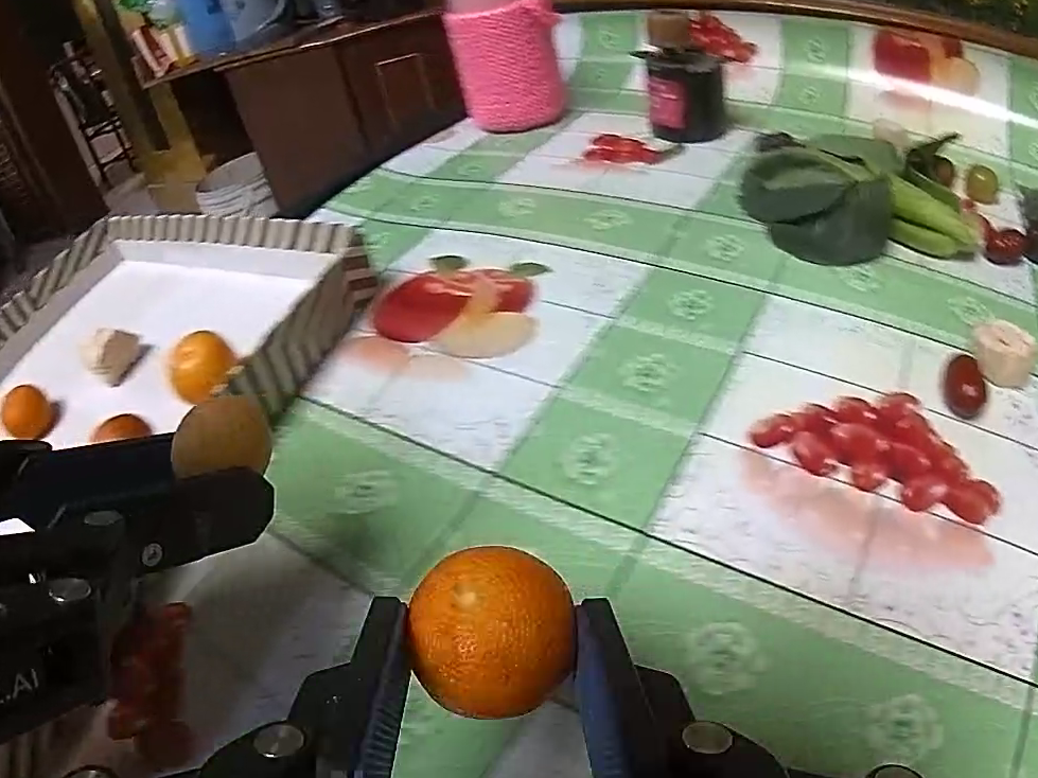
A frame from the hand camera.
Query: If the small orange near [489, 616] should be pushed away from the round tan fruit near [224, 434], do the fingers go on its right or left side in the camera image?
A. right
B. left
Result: B.
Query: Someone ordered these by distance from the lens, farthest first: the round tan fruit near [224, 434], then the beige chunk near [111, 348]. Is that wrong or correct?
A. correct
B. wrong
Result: B.
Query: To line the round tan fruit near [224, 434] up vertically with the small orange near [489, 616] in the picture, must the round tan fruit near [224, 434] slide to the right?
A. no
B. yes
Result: B.
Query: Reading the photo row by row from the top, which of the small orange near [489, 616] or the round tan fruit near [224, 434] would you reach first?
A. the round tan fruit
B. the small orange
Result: A.
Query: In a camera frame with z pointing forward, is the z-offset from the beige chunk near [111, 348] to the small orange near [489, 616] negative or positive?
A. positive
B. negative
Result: B.
